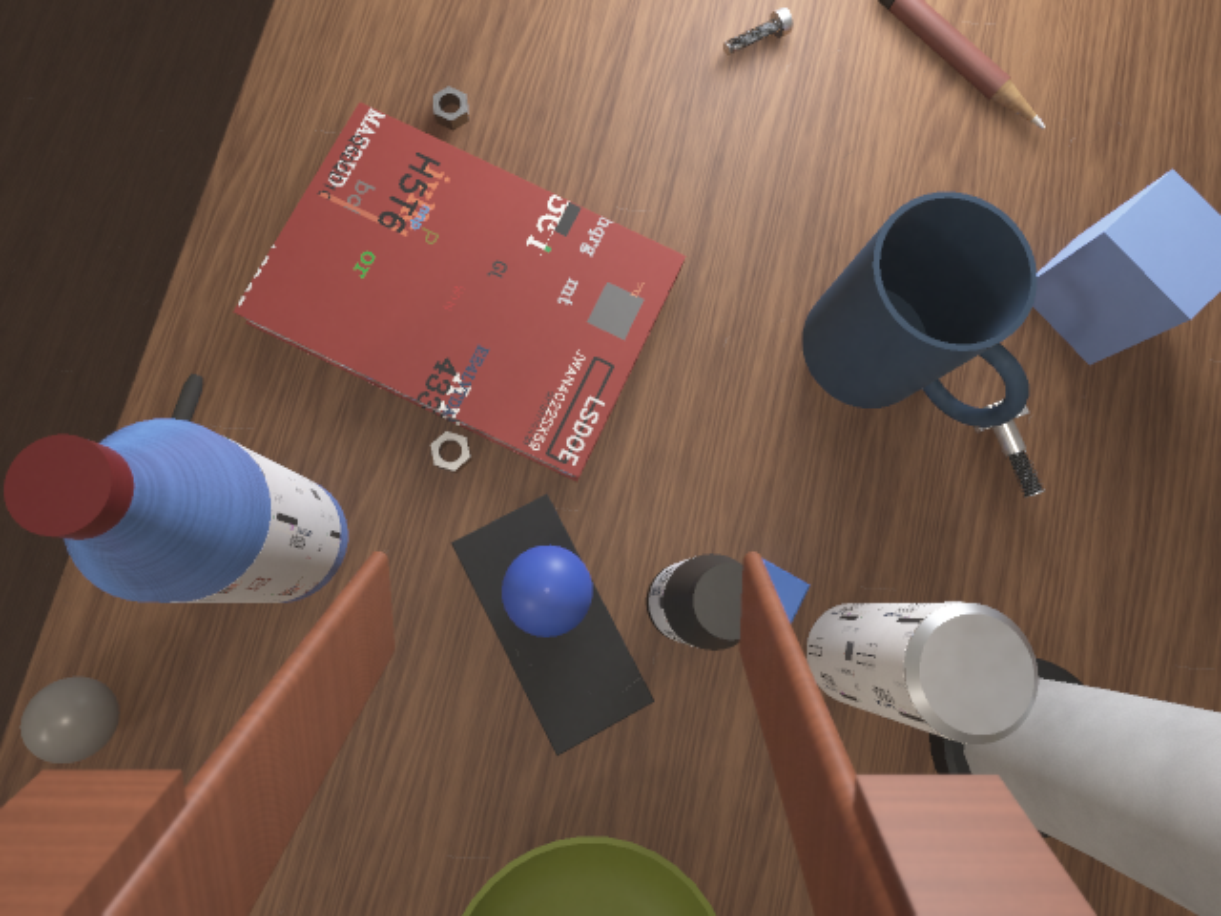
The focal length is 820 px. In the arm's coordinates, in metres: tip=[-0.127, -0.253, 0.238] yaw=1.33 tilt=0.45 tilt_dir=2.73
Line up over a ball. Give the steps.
Ball: at (546, 590)
Going straight down, the gripper lands at: (560, 603)
Error right in the picture ≈ -0.007 m
Error up in the picture ≈ 0.006 m
Picture right, in the arm's axes = (cos(yaw), sin(yaw)) = (cos(1.33), sin(1.33)) = (0.238, 0.971)
Picture up, in the arm's axes = (-sin(yaw), cos(yaw)) = (-0.971, 0.238)
Move = error right · picture right + error up · picture up = -0.007 · (0.238, 0.971) + 0.006 · (-0.971, 0.238) = (-0.007, -0.005) m
Target = tip + move = (-0.127, -0.253) + (-0.007, -0.005) = (-0.134, -0.258) m
Distance to move = √((-0.007)² + (-0.005)²) = 0.009 m
Lined up already (within 0.02 m)? 0.009 < 0.02, so yes
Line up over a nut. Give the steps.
Nut: at (443, 443)
Going straight down, the gripper lands at: (560, 603)
Error right in the picture ≈ -0.063 m
Error up in the picture ≈ 0.085 m
Picture right, in the arm's axes = (cos(yaw), sin(yaw)) = (cos(1.33), sin(1.33)) = (0.238, 0.971)
Picture up, in the arm's axes = (-sin(yaw), cos(yaw)) = (-0.971, 0.238)
Move = error right · picture right + error up · picture up = -0.063 · (0.238, 0.971) + 0.085 · (-0.971, 0.238) = (-0.098, -0.041) m
Target = tip + move = (-0.127, -0.253) + (-0.098, -0.041) = (-0.225, -0.294) m
Distance to move = √((-0.098)² + (-0.041)²) = 0.106 m
Lined up already (within 0.02 m)? 0.106 ≥ 0.02, so no
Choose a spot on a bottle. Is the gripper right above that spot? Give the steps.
Bottle: at (701, 602)
Going straight down, the gripper lands at: (560, 603)
Error right in the picture ≈ 0.055 m
Error up in the picture ≈ 0.001 m
Picture right, in the arm's axes = (cos(yaw), sin(yaw)) = (cos(1.33), sin(1.33)) = (0.238, 0.971)
Picture up, in the arm's axes = (-sin(yaw), cos(yaw)) = (-0.971, 0.238)
Move = error right · picture right + error up · picture up = 0.055 · (0.238, 0.971) + 0.001 · (-0.971, 0.238) = (0.012, 0.054) m
Target = tip + move = (-0.127, -0.253) + (0.012, 0.054) = (-0.115, -0.199) m
Distance to move = √(0.012² + 0.054²) = 0.055 m
Lined up (within 0.02 m)? 0.055 ≥ 0.02, so no
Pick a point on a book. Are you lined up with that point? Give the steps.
Book: at (462, 291)
Going straight down, the gripper lands at: (560, 603)
Error right in the picture ≈ -0.055 m
Error up in the picture ≈ 0.168 m
Picture right, in the arm's axes = (cos(yaw), sin(yaw)) = (cos(1.33), sin(1.33)) = (0.238, 0.971)
Picture up, in the arm's axes = (-sin(yaw), cos(yaw)) = (-0.971, 0.238)
Move = error right · picture right + error up · picture up = -0.055 · (0.238, 0.971) + 0.168 · (-0.971, 0.238) = (-0.176, -0.013) m
Target = tip + move = (-0.127, -0.253) + (-0.176, -0.013) = (-0.303, -0.266) m
Distance to move = √((-0.176)² + (-0.013)²) = 0.176 m
Lined up (within 0.02 m)? 0.176 ≥ 0.02, so no
